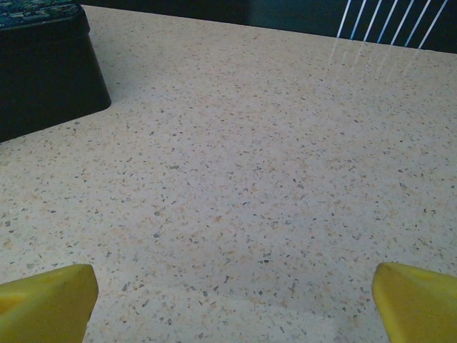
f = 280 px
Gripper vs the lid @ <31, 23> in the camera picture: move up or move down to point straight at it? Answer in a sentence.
Judging by the wrist camera, the tool tip reaches alignment with the lid @ <31, 23> by moving up.
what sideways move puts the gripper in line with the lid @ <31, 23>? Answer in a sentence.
The lateral offset of the lid @ <31, 23> from the gripper fingertips is 14.2 cm to the left.
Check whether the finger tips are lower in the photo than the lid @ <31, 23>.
Yes.
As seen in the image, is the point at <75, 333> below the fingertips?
Yes.
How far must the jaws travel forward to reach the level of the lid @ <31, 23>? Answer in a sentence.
The fingertips would draw even with the lid @ <31, 23> after a forward move of 15.3 cm.
